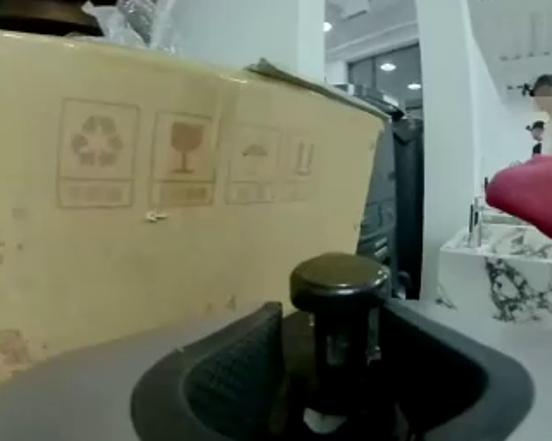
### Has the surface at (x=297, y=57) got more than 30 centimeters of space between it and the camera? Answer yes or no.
Yes.

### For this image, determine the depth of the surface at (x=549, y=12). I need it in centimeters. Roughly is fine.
The depth is 126 centimeters.

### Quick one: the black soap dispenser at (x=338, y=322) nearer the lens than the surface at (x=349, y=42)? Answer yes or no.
Yes.

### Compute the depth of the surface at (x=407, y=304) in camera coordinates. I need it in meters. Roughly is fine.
0.09 meters or so.

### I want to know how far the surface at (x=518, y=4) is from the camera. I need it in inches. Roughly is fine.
Roughly 54 inches.

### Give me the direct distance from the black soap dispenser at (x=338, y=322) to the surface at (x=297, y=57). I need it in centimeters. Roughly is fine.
Around 59 centimeters.

